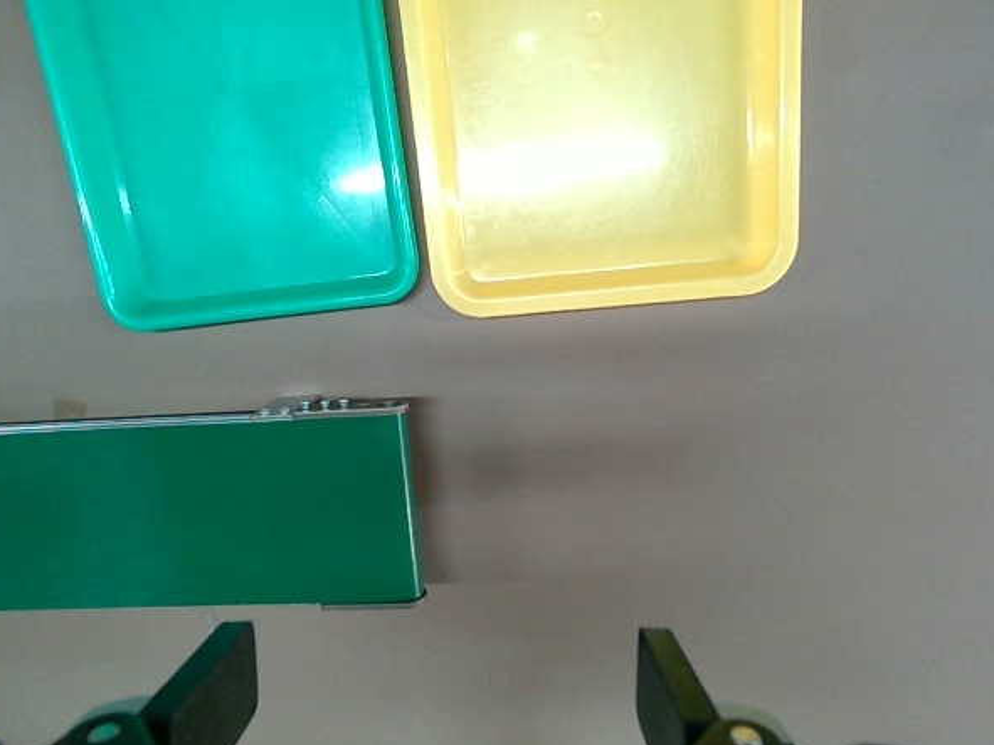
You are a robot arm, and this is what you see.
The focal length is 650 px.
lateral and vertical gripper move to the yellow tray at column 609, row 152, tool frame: right by 3.9 inches; up by 8.2 inches
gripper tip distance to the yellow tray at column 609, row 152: 16.2 inches
